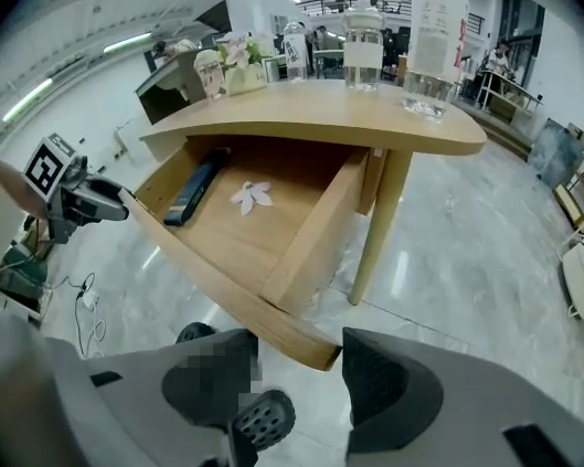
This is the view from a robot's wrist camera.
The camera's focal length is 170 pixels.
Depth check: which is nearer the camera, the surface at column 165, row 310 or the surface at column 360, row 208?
the surface at column 360, row 208
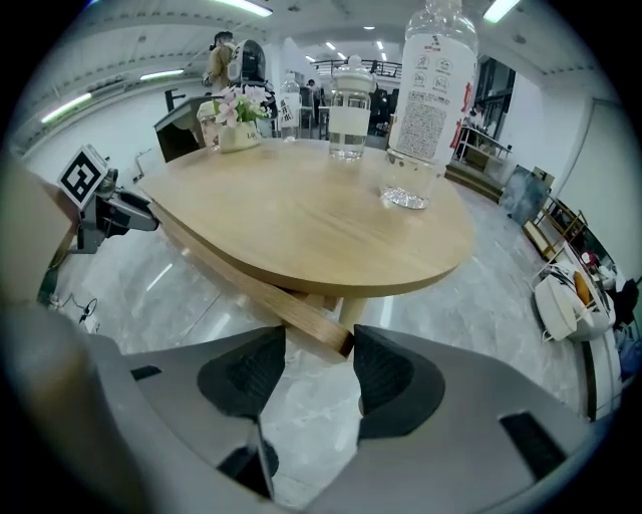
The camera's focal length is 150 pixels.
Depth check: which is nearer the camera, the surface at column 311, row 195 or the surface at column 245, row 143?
the surface at column 311, row 195
